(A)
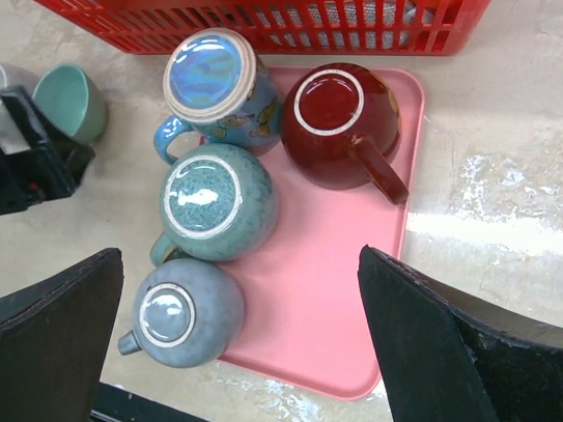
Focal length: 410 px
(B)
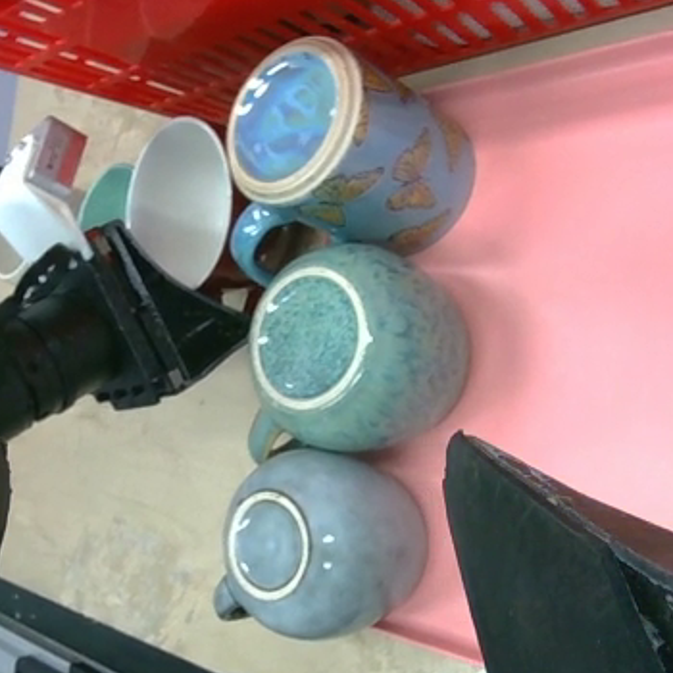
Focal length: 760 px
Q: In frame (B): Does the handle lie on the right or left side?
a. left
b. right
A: a
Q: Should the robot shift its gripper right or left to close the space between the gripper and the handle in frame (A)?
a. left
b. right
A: b
